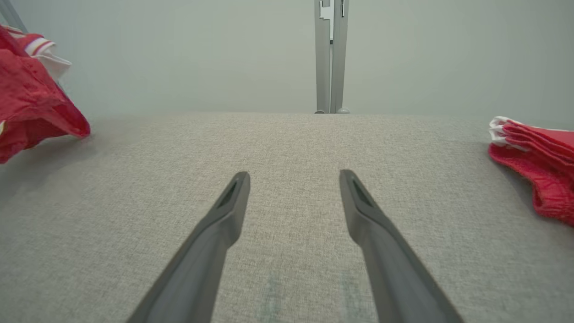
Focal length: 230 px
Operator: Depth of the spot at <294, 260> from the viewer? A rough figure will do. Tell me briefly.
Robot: The range from the camera to the spot at <294, 260> is 0.16 meters.
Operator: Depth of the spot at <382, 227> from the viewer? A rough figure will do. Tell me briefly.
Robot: The range from the camera to the spot at <382, 227> is 0.08 meters.
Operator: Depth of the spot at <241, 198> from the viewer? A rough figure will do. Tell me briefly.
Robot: The range from the camera to the spot at <241, 198> is 0.09 meters.
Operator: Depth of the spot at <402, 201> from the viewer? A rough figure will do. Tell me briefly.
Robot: The range from the camera to the spot at <402, 201> is 0.20 meters.
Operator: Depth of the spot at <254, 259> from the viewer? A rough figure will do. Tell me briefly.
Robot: The range from the camera to the spot at <254, 259> is 0.16 meters.
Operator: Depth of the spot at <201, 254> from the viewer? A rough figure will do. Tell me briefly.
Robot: The range from the camera to the spot at <201, 254> is 0.07 meters.
